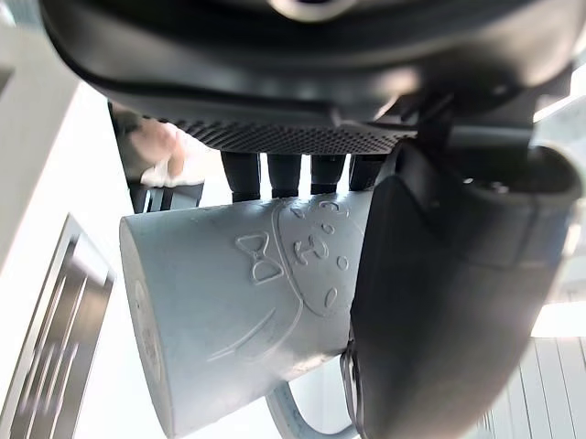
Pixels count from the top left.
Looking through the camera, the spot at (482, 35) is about 40 millimeters away.
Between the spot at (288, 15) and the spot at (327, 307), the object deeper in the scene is the spot at (327, 307).
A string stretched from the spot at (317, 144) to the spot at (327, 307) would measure 50 millimeters.
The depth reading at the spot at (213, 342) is 74 millimeters.
